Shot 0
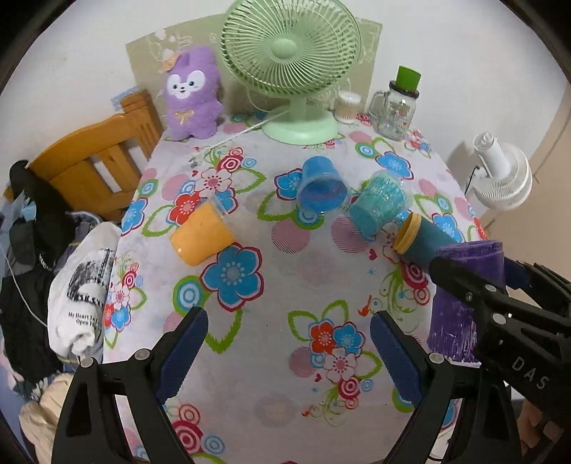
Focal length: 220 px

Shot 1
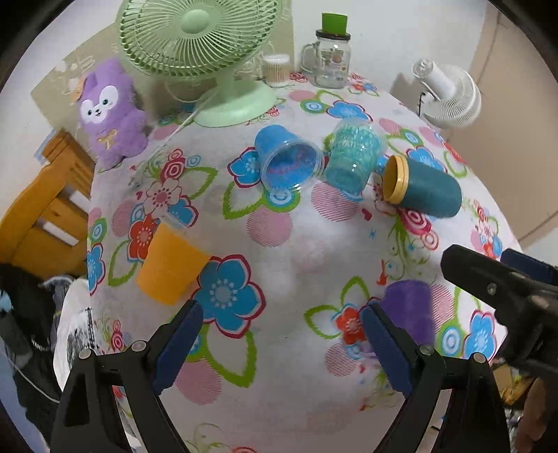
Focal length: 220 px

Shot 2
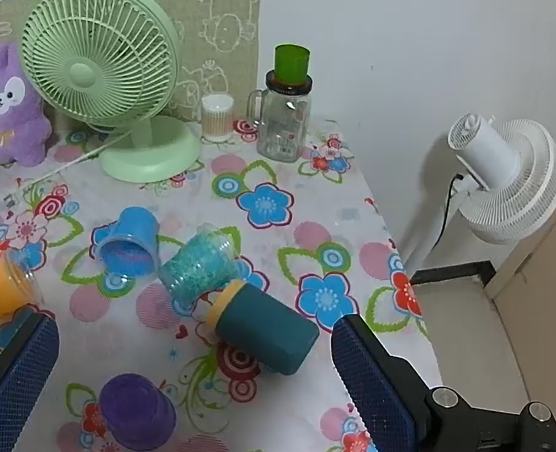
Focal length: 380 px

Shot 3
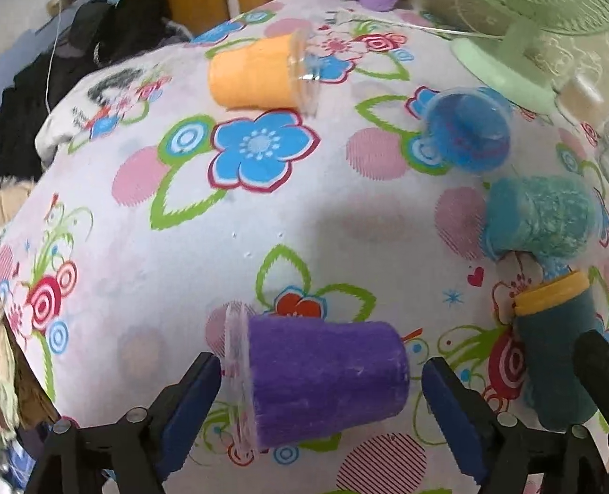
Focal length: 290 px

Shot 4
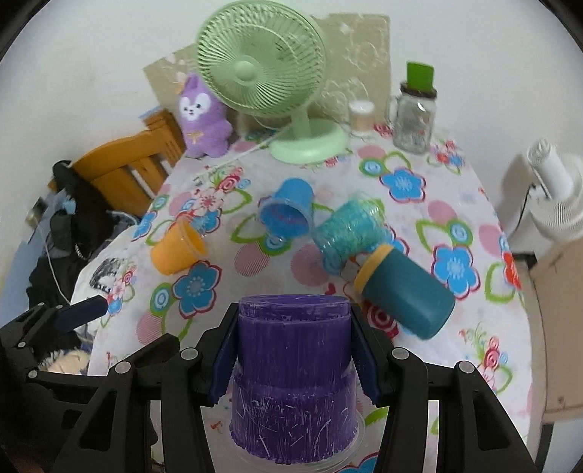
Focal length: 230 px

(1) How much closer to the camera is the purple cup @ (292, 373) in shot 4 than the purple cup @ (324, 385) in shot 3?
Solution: 2.2 centimetres
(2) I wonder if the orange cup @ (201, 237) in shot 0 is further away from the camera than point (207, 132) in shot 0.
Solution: no
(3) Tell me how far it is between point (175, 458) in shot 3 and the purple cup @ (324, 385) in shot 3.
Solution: about 5.6 centimetres
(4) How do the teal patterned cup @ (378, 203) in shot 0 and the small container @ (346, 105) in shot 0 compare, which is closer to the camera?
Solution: the teal patterned cup
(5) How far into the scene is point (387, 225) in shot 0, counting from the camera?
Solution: about 32.3 centimetres
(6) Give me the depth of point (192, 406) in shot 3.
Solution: about 8.0 centimetres
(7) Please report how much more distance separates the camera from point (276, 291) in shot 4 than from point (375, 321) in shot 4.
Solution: about 4.8 centimetres
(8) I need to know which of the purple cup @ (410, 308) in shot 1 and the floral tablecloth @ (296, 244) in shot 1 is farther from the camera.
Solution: the floral tablecloth
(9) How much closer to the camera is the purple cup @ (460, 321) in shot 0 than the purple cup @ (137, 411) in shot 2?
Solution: 17.1 centimetres
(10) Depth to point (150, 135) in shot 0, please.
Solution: about 43.3 centimetres
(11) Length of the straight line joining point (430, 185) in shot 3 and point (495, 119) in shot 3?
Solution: about 7.7 centimetres
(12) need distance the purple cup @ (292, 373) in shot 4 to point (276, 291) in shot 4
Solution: about 22.5 centimetres
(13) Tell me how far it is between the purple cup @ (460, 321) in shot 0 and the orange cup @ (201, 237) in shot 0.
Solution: about 26.3 centimetres
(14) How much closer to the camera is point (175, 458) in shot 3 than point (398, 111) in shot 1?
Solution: 28.7 centimetres
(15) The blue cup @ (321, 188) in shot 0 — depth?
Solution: about 34.3 centimetres
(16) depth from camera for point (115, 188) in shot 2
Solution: about 54.5 centimetres
